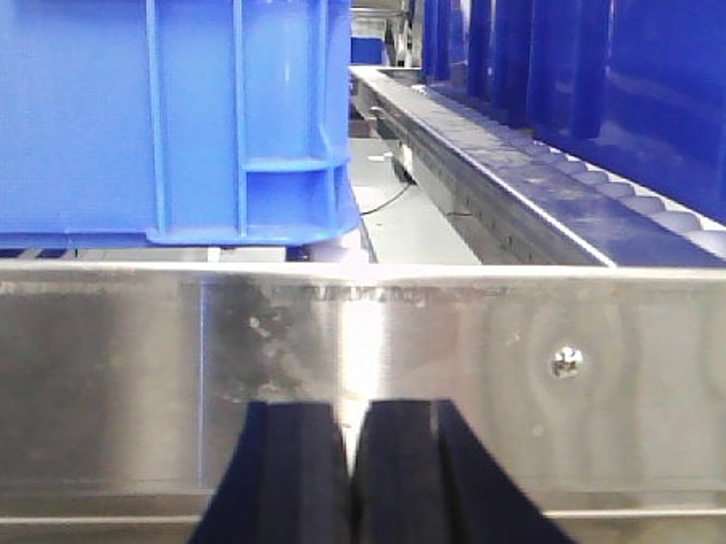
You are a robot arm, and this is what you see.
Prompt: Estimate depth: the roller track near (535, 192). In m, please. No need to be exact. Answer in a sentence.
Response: The z-distance from the camera to the roller track near (535, 192) is 0.31m.

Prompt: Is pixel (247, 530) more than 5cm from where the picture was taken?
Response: yes

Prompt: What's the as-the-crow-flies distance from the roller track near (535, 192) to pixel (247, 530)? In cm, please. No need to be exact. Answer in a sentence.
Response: Between the roller track near (535, 192) and pixel (247, 530), the distance is 25cm.

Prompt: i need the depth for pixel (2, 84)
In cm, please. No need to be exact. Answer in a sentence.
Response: The z-distance from the camera to pixel (2, 84) is 25cm.

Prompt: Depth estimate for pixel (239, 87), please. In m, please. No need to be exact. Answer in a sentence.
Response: Relative to the camera, pixel (239, 87) sits at a depth of 0.25m.

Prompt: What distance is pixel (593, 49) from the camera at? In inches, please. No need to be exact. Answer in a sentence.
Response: In this image, the depth of pixel (593, 49) is roughly 21in.

